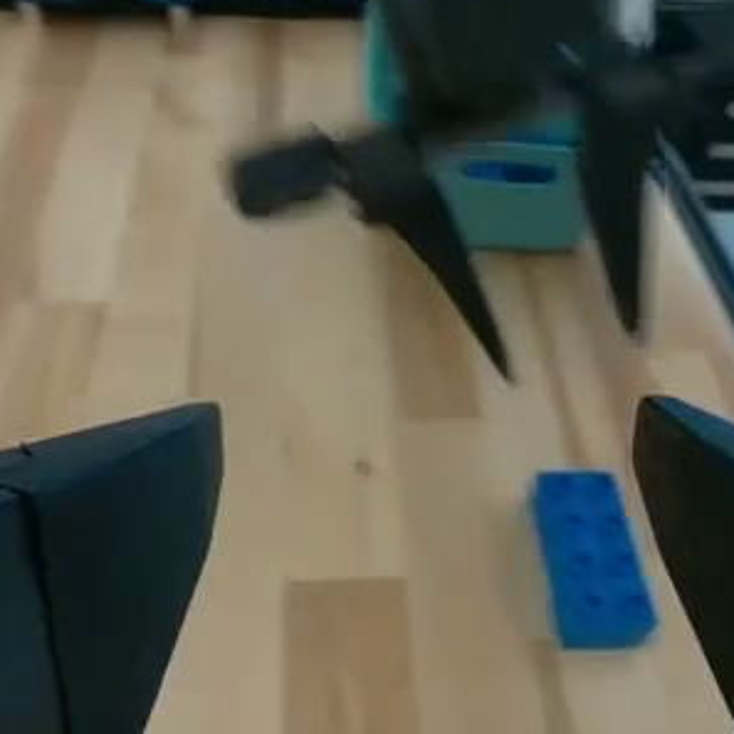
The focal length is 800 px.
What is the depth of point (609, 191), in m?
0.26
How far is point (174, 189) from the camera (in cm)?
46.0
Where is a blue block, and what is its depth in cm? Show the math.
Position in the image: (604, 611)
Endpoints: (574, 474), (611, 645)
Span in the image = √((611 - 574)² + (645 - 474)²) = 175 px
Physical span ≈ 6.4 cm
Distance = focal length · physical span / span in the image = 800 · 6.4 / 175 = 29.3 cm
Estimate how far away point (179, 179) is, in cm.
46.5
